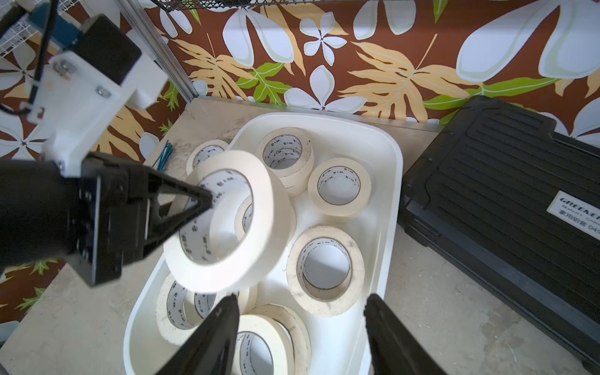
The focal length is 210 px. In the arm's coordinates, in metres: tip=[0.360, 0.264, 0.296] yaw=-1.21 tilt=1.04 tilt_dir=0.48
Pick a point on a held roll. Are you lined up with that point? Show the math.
Held roll: at (262, 233)
Spot straight below the gripper: (334, 324)
Gap right in the picture ≈ -0.036 m
Gap up in the picture ≈ 0.049 m
Picture right, in the arm's axes = (cos(yaw), sin(yaw)) = (cos(-1.21), sin(-1.21)) = (0.353, -0.936)
Picture up, in the arm's axes = (-sin(yaw), cos(yaw)) = (0.936, 0.353)
Move = gap right × picture right + gap up × picture up = -0.036 × (0.353, -0.936) + 0.049 × (0.936, 0.353) = (0.033, 0.051) m
Goal = tip + move = (0.360, 0.264) + (0.033, 0.051) = (0.393, 0.315) m
Length of the move = √(0.033² + 0.051²) = 0.061 m
Lined up (within 0.02 m)? 0.061 ≥ 0.02, so no
